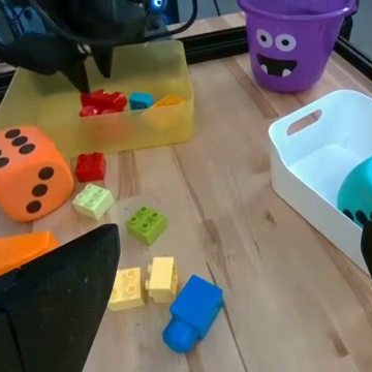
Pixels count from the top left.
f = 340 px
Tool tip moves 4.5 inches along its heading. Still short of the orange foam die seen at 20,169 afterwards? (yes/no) Yes
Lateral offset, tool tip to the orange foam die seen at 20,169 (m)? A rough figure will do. Left: 0.21 meters
